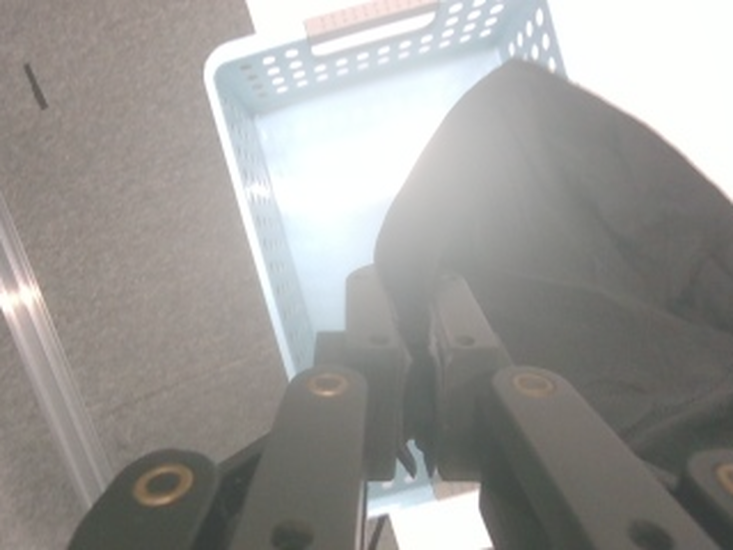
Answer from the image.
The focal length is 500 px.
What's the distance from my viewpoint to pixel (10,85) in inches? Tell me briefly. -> The distance between the lens and pixel (10,85) is 38.8 in.
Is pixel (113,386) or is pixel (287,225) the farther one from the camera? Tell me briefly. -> Of pixel (113,386) and pixel (287,225), the one sitting further away is pixel (113,386).
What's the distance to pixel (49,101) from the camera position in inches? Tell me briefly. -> The z-distance from the camera to pixel (49,101) is 39.0 in.
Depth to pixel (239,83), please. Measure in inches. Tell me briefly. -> From where the picture was taken, pixel (239,83) is about 12.3 in away.
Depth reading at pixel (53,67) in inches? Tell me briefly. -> The z-distance from the camera to pixel (53,67) is 38.9 in.
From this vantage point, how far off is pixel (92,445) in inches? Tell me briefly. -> Pixel (92,445) has a depth from the camera of 39.5 in.
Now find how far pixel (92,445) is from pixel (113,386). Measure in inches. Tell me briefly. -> Pixel (113,386) and pixel (92,445) are 5.0 in apart.
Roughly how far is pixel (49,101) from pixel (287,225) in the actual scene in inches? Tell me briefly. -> Measured in 3D, the distance from pixel (49,101) to pixel (287,225) is 35.9 in.
